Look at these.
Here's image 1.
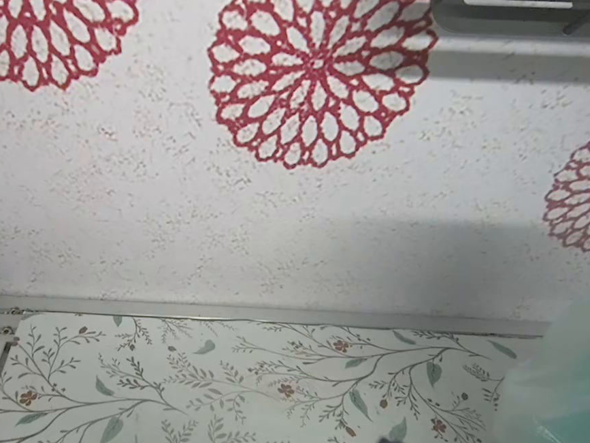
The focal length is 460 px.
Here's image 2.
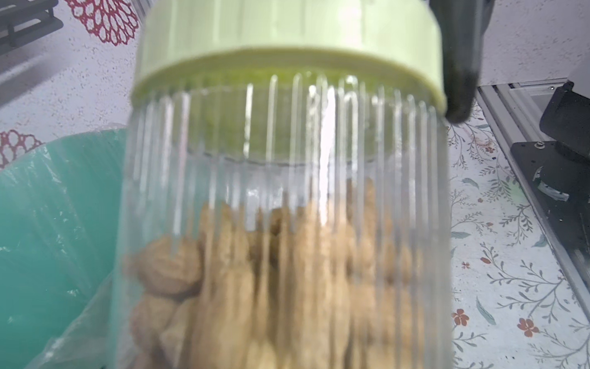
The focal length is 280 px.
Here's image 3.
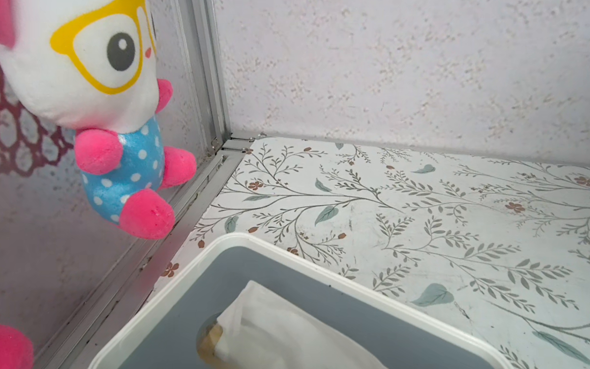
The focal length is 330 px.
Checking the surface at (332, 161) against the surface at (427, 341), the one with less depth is the surface at (427, 341).
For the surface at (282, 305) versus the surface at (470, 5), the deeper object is the surface at (470, 5).
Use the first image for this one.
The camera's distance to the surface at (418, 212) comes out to 22 in.
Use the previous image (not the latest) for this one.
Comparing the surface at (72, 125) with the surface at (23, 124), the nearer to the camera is the surface at (23, 124).
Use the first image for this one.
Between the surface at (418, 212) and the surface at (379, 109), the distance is 5 in.
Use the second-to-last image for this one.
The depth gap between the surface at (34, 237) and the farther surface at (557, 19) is 13 in.
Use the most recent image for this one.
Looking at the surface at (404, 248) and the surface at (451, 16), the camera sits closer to the surface at (404, 248).
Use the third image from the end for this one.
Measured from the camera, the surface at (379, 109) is 19 in away.
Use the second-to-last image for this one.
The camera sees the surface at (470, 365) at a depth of 12 in.
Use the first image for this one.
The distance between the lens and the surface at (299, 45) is 17 in.
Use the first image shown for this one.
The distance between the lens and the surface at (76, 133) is 16 in.
